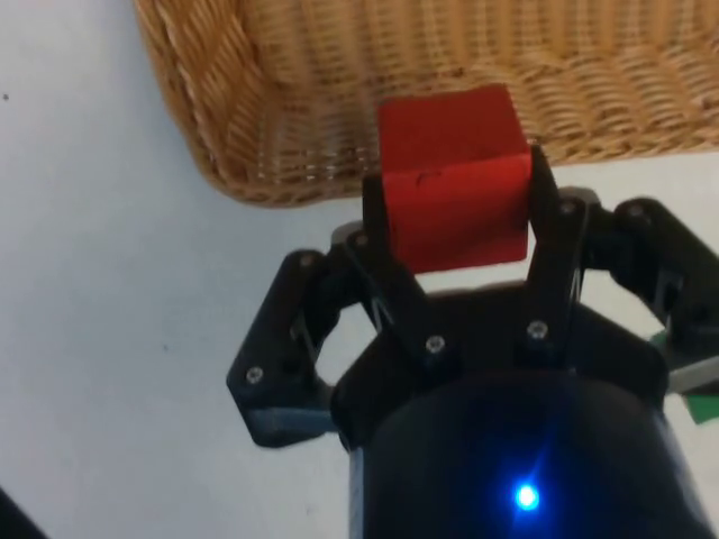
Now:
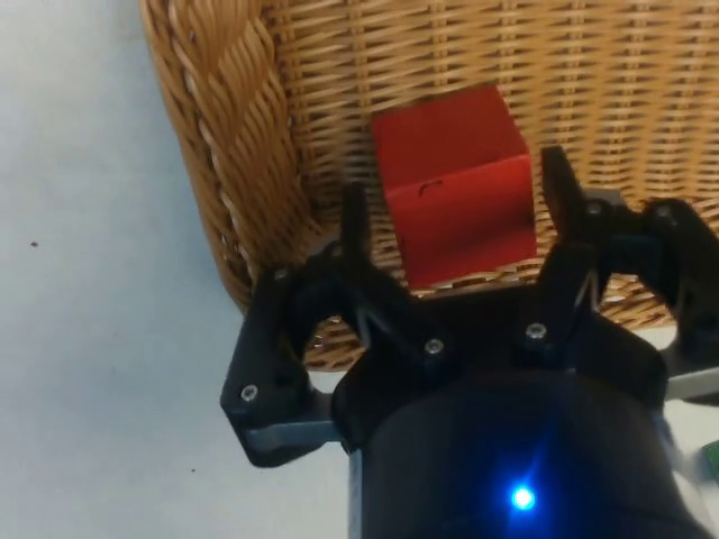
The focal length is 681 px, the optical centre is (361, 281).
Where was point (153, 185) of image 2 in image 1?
[111, 37]
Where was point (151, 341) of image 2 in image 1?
[117, 205]
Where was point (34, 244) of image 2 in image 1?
[5, 96]
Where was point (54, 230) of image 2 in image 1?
[24, 84]
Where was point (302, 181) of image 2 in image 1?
[244, 26]
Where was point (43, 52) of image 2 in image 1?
out of view
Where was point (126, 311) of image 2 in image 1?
[93, 172]
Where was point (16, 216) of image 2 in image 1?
out of view
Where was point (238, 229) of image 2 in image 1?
[175, 44]
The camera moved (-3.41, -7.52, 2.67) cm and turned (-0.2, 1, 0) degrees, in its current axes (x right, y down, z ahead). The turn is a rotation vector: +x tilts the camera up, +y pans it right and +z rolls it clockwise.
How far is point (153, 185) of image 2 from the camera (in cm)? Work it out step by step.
Match in image 1: (111, 37)
Lens distortion: small
Corrected for the turn = (111, 37) rotated by (0.2, -1, 0) degrees = (97, 33)
Parallax in y = 33 - 185 = -152 px
Pixels from centre = 33 - 281 = -248 px
Depth = (focal length · move down - pixels from centre · move ahead) / parallax = (681 · (-7.52) - (-248) · 2.67) / (-152) = (-5121.12 - (-662.16)) / (-152) = -4458.96 / (-152) = 29.3 cm
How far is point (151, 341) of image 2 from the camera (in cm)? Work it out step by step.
Match in image 1: (117, 205)
Lens distortion: small
Corrected for the turn = (117, 205) rotated by (0.2, -1, 0) degrees = (103, 202)
Parallax in y = 202 - 341 = -139 px
Pixels from centre = 202 - 281 = -79 px
Depth = (focal length · move down - pixels from centre · move ahead) / parallax = (681 · (-7.52) - (-79) · 2.67) / (-139) = (-5121.12 - (-210.93)) / (-139) = -4910.19 / (-139) = 35.3 cm
